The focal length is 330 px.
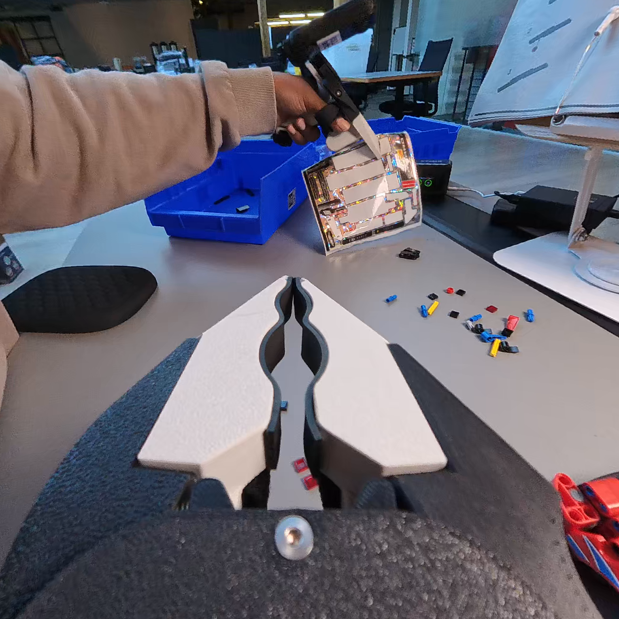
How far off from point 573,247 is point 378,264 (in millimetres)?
254

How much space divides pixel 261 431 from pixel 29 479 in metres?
0.268

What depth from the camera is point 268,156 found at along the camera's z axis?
0.699 m

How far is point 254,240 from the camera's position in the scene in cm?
50.9

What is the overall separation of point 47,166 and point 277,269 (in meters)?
0.273

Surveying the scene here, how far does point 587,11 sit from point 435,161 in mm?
297

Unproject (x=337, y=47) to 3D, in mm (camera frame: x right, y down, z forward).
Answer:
(314, -3072, 3858)

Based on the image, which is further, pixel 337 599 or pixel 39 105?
pixel 39 105

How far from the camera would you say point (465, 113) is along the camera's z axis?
16.441ft

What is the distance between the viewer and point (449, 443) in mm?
69

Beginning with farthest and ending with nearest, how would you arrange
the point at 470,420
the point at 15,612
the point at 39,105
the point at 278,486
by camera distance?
the point at 39,105
the point at 278,486
the point at 470,420
the point at 15,612

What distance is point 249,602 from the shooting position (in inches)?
1.69

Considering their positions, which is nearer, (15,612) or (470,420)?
(15,612)

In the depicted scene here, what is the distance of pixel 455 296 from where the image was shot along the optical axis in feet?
1.262

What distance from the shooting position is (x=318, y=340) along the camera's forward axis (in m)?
0.099

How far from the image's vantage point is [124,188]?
14.59 inches

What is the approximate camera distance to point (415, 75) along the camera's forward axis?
300.7 centimetres

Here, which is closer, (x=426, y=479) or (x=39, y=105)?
(x=426, y=479)

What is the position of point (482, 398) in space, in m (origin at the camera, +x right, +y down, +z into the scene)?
(0.139, 0.073, 0.270)

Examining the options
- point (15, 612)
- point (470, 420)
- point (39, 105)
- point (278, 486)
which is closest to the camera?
point (15, 612)

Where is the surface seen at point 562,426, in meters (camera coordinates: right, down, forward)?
(0.185, 0.086, 0.248)

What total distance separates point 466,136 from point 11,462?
5.179 m
